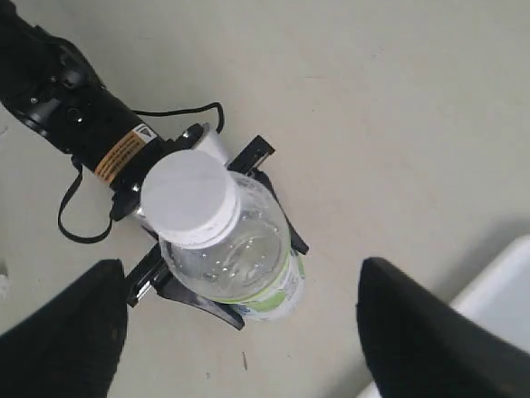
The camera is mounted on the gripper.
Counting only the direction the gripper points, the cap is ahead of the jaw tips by 7 cm.
